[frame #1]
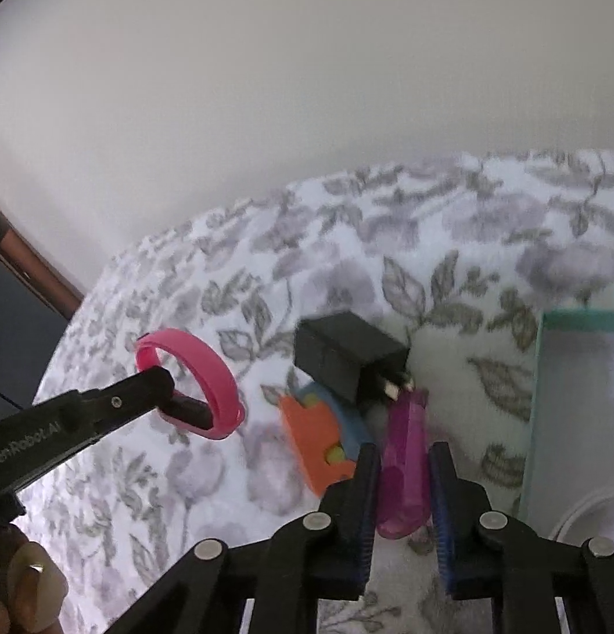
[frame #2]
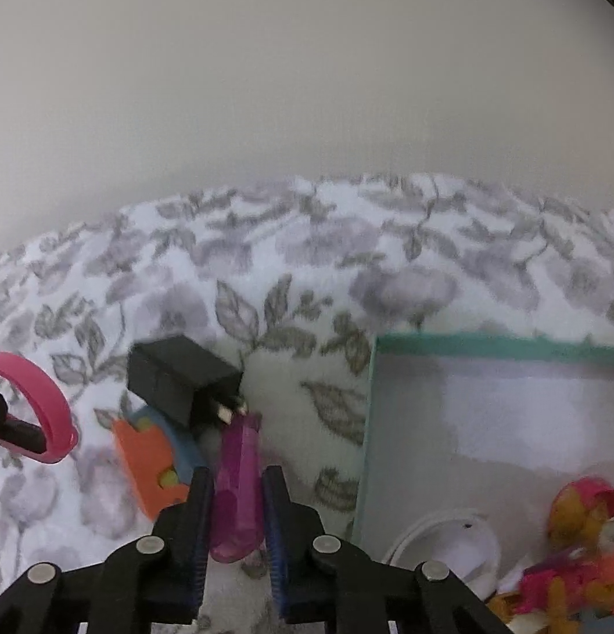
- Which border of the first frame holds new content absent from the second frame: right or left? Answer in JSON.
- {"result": "left"}
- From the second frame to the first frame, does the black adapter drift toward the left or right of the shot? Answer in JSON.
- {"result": "right"}
